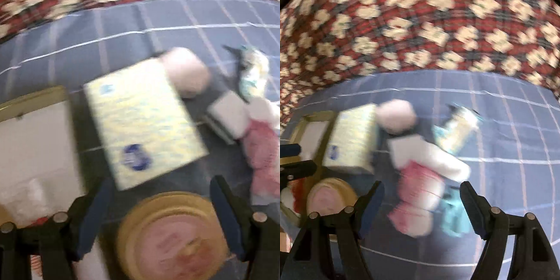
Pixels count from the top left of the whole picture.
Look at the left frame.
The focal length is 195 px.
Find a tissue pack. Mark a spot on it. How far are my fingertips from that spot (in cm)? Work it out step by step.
Where the fingertips would meet: pixel (159, 179), depth ≈ 13.1 cm
Tissue pack: pixel (143, 122), depth ≈ 19.7 cm
Forward = object depth - fingertip depth = 19.7 - 13.1 = 6.6 cm
Right of the fingertips ≈ -1.7 cm
Down from the fingertips ≈ -4.2 cm
Distance = √(forward² + right² + down²) = √(6.6² + (-1.7)² + (-4.2)²) = 8.0 cm
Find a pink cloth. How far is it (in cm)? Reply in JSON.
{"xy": [264, 160], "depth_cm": 20.8}
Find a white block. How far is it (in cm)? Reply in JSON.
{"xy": [229, 118], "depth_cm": 23.3}
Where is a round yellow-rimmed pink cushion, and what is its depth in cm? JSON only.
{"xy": [172, 240], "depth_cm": 16.3}
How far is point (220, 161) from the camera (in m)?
0.24
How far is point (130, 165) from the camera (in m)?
0.18
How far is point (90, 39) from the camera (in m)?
0.30
